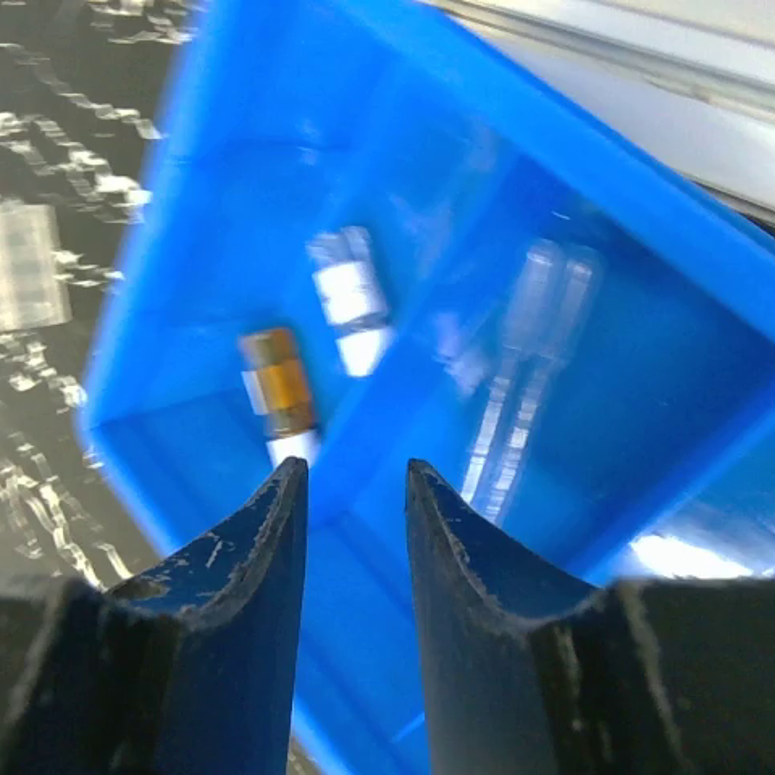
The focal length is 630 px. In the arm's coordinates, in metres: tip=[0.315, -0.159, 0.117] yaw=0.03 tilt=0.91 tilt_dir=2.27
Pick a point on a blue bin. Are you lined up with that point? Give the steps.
Blue bin: at (706, 415)
Going straight down, the gripper lands at: (534, 405)
Offset right in the image ≈ 0.055 m
Offset up in the image ≈ 0.003 m
Image right, in the arm's axes = (cos(yaw), sin(yaw)) = (cos(0.03), sin(0.03)) = (1.000, 0.030)
Image up, in the arm's axes = (-sin(yaw), cos(yaw)) = (-0.030, 1.000)
Move = offset right · image right + offset up · image up = 0.055 · (1.000, 0.030) + 0.003 · (-0.030, 1.000) = (0.055, 0.005) m
New position = tip + move = (0.315, -0.159) + (0.055, 0.005) = (0.370, -0.154) m
Distance to move = √(0.055² + 0.005²) = 0.055 m
Lined up (within 0.02 m)? 0.055 ≥ 0.02, so no
